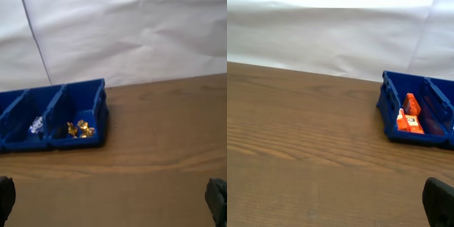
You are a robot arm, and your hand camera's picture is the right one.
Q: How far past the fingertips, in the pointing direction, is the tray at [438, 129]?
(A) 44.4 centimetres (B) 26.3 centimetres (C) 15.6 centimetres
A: B
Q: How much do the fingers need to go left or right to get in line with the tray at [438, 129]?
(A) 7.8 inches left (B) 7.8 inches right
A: B
